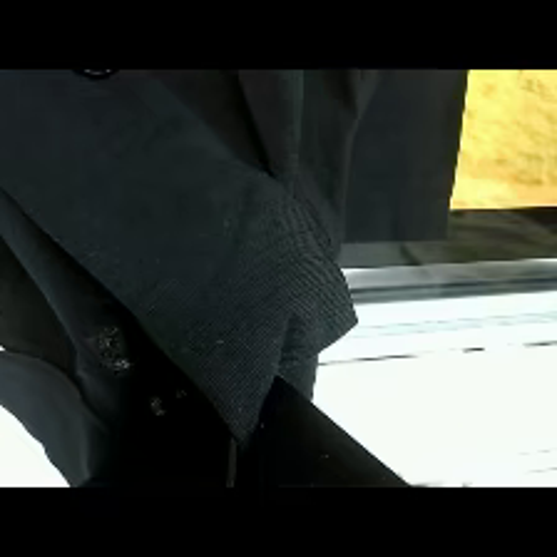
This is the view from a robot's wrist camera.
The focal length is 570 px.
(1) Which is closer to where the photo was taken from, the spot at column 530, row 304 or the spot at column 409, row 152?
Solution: spot at column 409, row 152
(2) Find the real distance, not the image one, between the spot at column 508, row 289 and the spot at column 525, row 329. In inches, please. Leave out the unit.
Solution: 1.4
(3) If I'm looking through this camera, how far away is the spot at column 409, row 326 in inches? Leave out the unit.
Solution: 14.9
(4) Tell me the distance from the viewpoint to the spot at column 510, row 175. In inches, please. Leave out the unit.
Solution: 13.9
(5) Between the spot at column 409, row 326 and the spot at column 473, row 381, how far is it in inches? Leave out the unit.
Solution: 2.7
